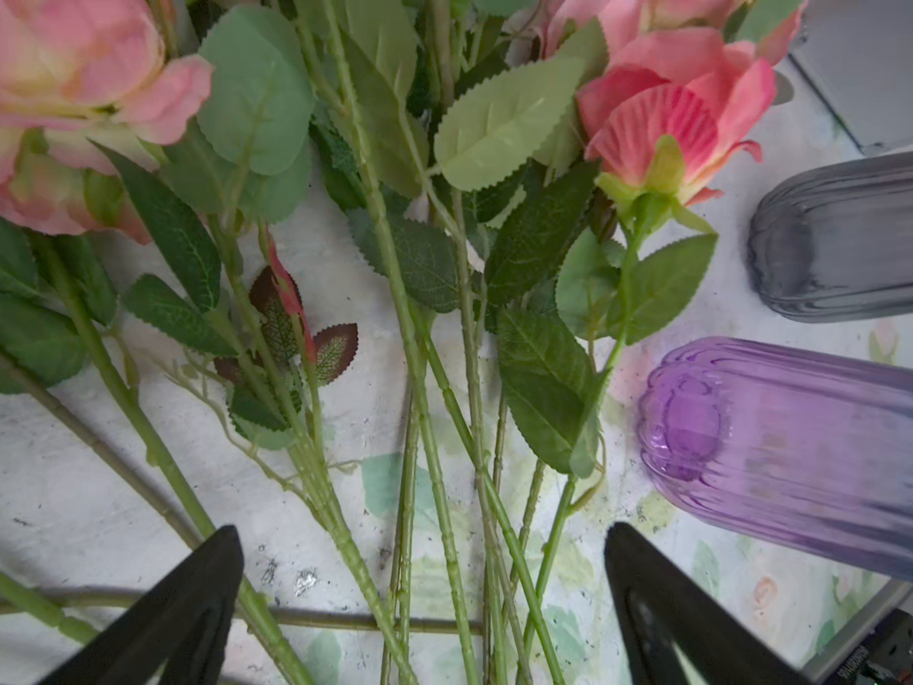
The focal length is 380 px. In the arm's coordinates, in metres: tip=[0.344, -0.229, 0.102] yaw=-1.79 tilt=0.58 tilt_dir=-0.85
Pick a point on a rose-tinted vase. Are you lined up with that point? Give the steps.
Rose-tinted vase: at (826, 455)
Where the gripper would land: (359, 446)
Offset right in the image: about 0.192 m
Offset up in the image: about -0.002 m
Image right, in the arm's axes = (cos(yaw), sin(yaw)) = (cos(-1.79), sin(-1.79)) = (-0.217, -0.976)
Image up, in the arm's axes = (-sin(yaw), cos(yaw)) = (0.976, -0.217)
Move = offset right * image right + offset up * image up = 0.192 * (-0.217, -0.976) + (-0.002) * (0.976, -0.217) = (-0.044, -0.187) m
Goal = tip + move = (0.344, -0.229) + (-0.044, -0.187) = (0.300, -0.416) m
Distance to move = sqrt((-0.044)^2 + (-0.187)^2) = 0.192 m
Lined up (within 0.02 m)? 0.192 >= 0.02, so no
